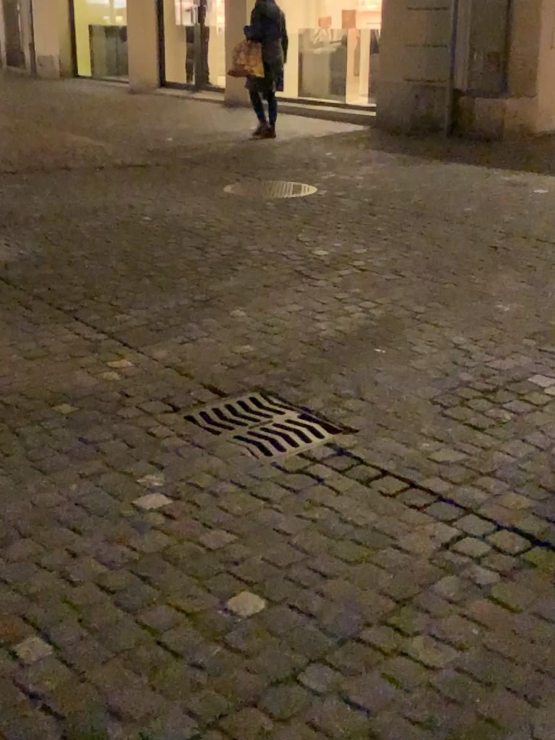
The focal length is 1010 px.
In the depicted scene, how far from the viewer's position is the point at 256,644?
7.19 feet

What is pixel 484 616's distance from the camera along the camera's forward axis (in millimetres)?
2317

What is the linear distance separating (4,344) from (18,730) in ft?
7.77

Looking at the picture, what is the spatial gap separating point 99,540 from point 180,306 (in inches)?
81.8

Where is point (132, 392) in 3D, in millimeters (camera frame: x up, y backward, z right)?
(-81, -3626, -524)

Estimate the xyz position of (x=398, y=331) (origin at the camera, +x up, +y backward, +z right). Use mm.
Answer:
(165, -4244, 508)

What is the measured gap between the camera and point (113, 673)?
6.82 ft

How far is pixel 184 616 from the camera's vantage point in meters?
2.29

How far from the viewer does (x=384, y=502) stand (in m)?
2.85

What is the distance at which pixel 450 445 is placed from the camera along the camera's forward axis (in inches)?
126

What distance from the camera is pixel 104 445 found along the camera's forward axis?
3.19m

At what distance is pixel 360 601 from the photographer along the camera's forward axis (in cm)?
236

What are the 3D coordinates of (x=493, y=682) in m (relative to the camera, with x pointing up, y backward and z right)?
(-0.63, -2.08, 0.44)

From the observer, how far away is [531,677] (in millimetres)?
2101
